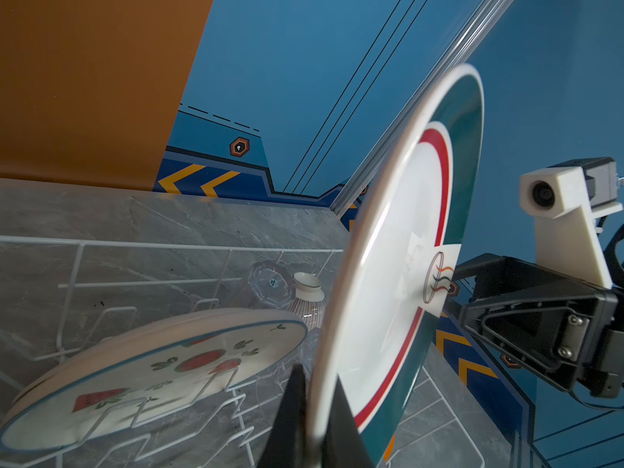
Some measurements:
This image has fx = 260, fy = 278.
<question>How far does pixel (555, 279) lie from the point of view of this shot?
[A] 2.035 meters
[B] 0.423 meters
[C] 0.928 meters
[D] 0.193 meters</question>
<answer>D</answer>
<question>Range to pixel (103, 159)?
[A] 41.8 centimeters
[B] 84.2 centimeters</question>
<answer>A</answer>
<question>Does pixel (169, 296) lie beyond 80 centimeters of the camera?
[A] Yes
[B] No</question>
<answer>B</answer>
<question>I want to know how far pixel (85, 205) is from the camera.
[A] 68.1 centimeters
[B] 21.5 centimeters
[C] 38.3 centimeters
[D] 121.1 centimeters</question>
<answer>C</answer>
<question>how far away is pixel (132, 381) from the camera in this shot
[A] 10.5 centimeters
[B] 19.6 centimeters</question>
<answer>B</answer>
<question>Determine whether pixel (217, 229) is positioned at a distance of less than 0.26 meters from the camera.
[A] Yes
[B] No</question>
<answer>B</answer>
